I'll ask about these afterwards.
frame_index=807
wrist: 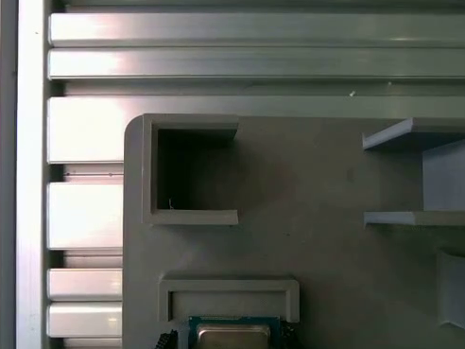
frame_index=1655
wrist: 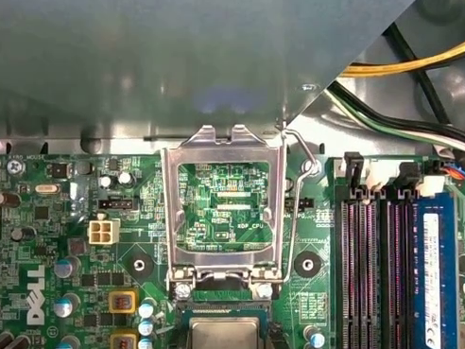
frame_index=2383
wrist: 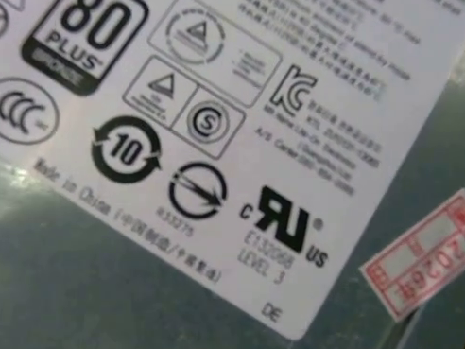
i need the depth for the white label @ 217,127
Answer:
~39mm
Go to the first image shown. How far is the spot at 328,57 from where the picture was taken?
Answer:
~184mm
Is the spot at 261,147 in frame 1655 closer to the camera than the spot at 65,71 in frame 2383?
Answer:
no
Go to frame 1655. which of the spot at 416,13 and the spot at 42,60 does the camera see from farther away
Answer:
the spot at 416,13
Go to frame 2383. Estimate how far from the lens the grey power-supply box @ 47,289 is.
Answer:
~34mm
